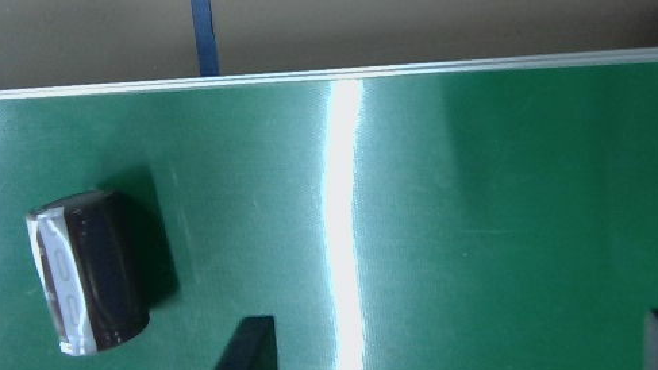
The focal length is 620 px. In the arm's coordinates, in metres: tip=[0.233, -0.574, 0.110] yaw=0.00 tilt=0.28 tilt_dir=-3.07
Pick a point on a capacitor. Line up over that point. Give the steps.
Capacitor: at (77, 232)
Where the gripper would land: (484, 266)
Gap right in the image ≈ -0.142 m
Gap up in the image ≈ 0.006 m
Image right, in the arm's axes = (cos(yaw), sin(yaw)) = (cos(0.00), sin(0.00)) = (1.000, 0.000)
Image up, in the arm's axes = (-sin(yaw), cos(yaw)) = (0.000, 1.000)
Move = gap right × image right + gap up × image up = -0.142 × (1.000, 0.000) + 0.006 × (0.000, 1.000) = (-0.142, 0.006) m
New position = tip + move = (0.233, -0.574) + (-0.142, 0.006) = (0.091, -0.568) m
Distance to move = √((-0.142)² + 0.006²) = 0.142 m
Lined up already (within 0.02 m)? 0.142 ≥ 0.02, so no
